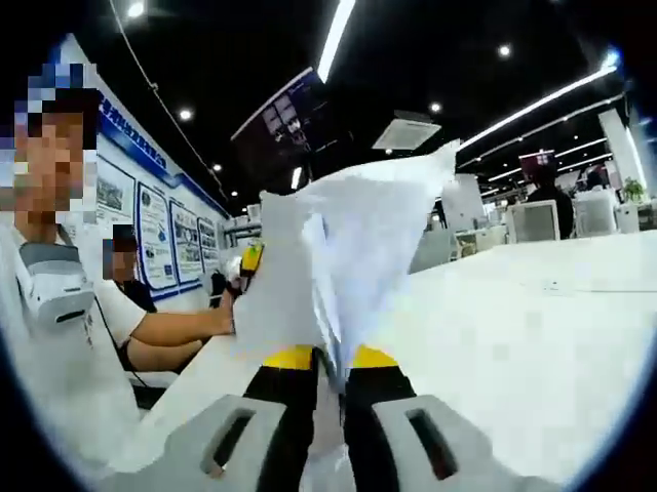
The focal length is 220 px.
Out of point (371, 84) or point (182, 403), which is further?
point (371, 84)

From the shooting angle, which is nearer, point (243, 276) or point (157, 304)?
point (243, 276)

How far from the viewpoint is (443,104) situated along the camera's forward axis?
256.5 cm

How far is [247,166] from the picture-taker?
39.10 inches

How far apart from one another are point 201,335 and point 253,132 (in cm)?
90.6

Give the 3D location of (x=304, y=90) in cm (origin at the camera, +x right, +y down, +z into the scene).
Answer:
(-9.5, -61.9, 67.6)

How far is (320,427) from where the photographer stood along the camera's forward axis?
118 millimetres

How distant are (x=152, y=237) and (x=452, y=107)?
4.635 metres

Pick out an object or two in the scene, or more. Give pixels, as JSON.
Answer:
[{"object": "seated person", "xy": [62, 306]}, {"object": "papers", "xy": [349, 246]}]

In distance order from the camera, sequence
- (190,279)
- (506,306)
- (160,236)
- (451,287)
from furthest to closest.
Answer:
(190,279) → (160,236) → (451,287) → (506,306)

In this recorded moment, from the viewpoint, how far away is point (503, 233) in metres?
2.702

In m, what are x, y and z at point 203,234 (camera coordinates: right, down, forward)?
(-2.252, -0.265, 3.432)

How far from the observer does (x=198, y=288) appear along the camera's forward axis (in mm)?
2767

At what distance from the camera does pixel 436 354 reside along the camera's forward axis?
18.8 cm

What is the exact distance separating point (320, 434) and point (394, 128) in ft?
11.267

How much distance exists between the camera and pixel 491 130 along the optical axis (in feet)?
9.020

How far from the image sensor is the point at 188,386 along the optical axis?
0.572 ft

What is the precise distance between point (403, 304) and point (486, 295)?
0.532ft
